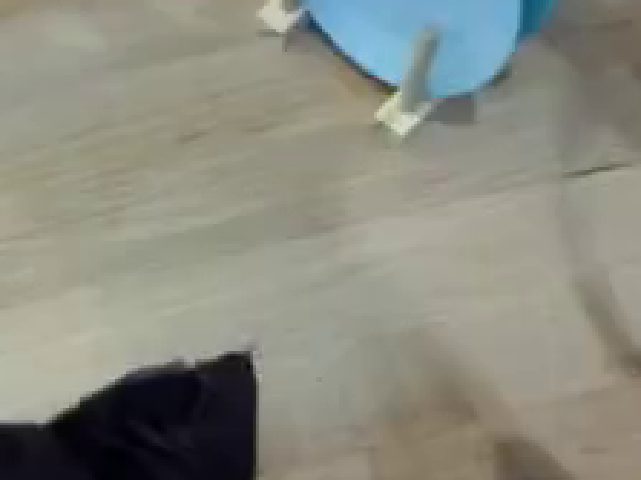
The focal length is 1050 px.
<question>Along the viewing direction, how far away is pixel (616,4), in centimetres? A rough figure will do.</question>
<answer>Approximately 49 centimetres.</answer>
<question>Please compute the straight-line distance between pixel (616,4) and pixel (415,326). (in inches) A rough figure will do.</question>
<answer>Approximately 7 inches.</answer>
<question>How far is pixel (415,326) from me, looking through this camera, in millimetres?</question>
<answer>Approximately 429 millimetres.</answer>
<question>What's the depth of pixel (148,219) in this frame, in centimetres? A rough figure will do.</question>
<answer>Approximately 43 centimetres.</answer>
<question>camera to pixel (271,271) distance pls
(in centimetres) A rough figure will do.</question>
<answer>Approximately 43 centimetres.</answer>
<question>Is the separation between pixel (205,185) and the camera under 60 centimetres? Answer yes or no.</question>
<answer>Yes.</answer>
